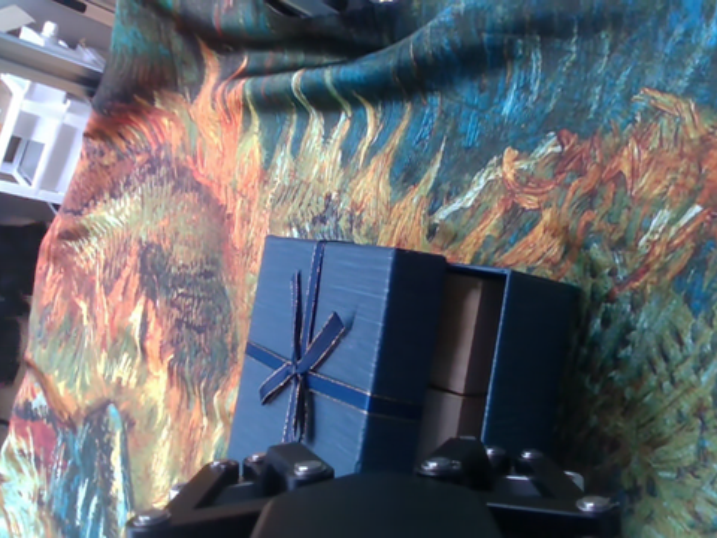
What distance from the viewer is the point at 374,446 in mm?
324

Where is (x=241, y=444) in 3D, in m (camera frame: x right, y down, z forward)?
(-0.071, 0.107, 0.416)

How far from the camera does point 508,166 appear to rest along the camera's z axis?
0.398 meters

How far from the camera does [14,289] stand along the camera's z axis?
107.70 inches

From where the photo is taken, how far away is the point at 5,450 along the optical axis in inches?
31.16

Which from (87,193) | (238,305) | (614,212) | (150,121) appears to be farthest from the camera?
(87,193)

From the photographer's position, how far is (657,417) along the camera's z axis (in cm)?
32.4

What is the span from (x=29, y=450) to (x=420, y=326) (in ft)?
1.975

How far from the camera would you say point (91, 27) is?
6.241 feet

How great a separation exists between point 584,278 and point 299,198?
24.0 centimetres

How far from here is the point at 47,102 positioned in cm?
156.9

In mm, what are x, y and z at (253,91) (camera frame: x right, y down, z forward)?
(-84, -142, 545)

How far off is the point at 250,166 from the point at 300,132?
0.203ft

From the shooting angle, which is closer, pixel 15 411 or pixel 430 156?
pixel 430 156

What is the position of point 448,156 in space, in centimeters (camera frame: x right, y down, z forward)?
(5.8, -7.2, 42.9)

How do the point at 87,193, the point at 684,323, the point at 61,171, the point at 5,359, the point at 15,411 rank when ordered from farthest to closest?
1. the point at 5,359
2. the point at 61,171
3. the point at 15,411
4. the point at 87,193
5. the point at 684,323

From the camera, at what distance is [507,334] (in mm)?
313

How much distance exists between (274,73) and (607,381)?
1.175 feet

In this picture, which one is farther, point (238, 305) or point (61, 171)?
point (61, 171)

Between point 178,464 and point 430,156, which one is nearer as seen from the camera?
point 430,156

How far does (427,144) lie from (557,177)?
99mm

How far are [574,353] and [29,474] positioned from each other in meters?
0.638

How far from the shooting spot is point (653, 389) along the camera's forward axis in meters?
0.326
